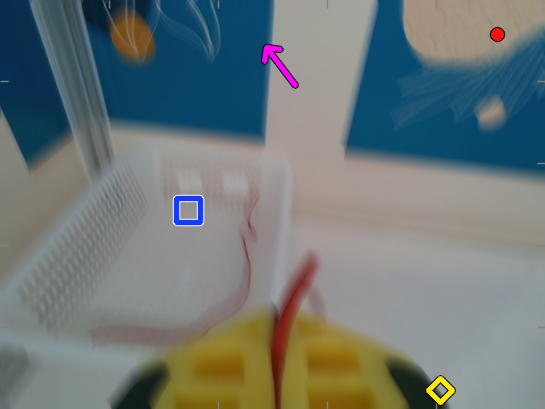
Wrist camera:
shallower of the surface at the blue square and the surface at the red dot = the surface at the red dot
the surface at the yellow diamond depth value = 37.1 centimetres
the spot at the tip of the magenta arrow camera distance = 43.8 centimetres
